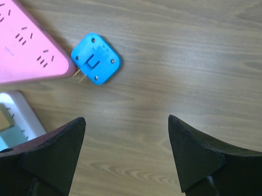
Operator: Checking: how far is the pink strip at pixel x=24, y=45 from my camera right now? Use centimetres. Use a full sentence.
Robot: The pink strip at pixel x=24, y=45 lies at roughly 22.1 centimetres from the camera.
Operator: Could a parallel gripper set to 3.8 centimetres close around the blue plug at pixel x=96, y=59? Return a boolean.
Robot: false
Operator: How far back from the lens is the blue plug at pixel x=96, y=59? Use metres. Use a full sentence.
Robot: Relative to the camera, the blue plug at pixel x=96, y=59 sits at a depth of 0.232 metres.
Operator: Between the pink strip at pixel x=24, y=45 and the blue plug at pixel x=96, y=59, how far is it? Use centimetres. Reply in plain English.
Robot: Straight-line distance, the blue plug at pixel x=96, y=59 to the pink strip at pixel x=24, y=45: 10.0 centimetres.
